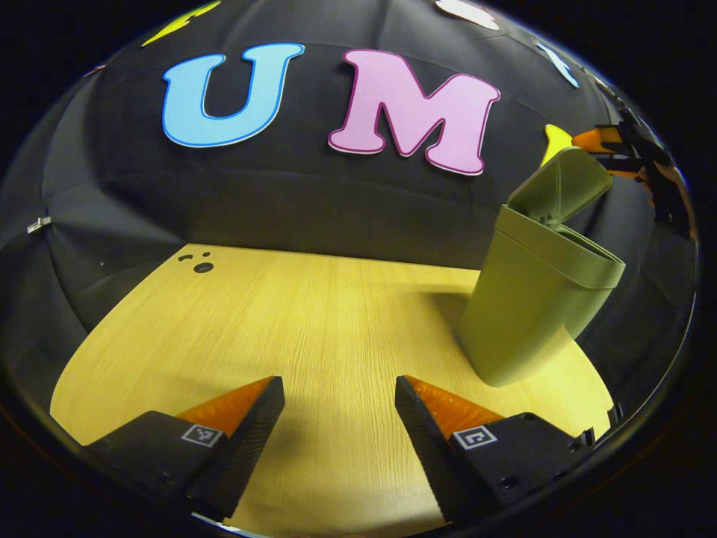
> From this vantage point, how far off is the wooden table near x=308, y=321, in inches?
17.0 in
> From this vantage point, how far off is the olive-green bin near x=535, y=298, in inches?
9.5 in
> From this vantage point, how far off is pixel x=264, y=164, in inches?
17.9 in
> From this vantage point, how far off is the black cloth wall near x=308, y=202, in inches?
20.9 in
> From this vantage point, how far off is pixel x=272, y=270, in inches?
22.4 in
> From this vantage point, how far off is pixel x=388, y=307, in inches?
20.0 in
